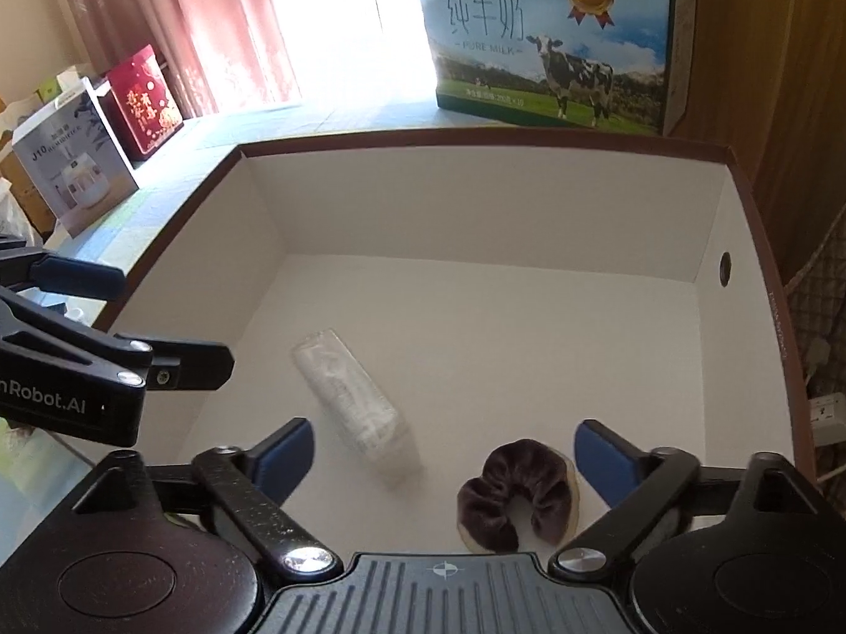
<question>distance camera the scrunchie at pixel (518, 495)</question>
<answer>21.6 cm</answer>
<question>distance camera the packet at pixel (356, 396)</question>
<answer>24.0 cm</answer>
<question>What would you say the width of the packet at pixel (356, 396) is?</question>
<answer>2.8 cm</answer>
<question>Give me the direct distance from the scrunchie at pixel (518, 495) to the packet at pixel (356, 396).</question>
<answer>9.8 cm</answer>
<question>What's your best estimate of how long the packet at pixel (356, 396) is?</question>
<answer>10.1 cm</answer>
